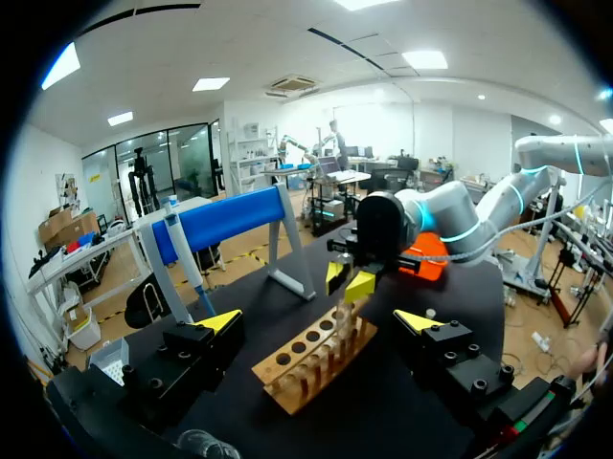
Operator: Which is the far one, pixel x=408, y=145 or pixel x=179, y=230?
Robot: pixel x=408, y=145
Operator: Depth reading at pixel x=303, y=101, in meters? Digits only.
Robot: 4.68
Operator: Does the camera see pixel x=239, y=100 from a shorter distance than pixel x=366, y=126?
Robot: Yes.
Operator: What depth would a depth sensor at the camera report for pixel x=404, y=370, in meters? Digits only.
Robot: 0.29
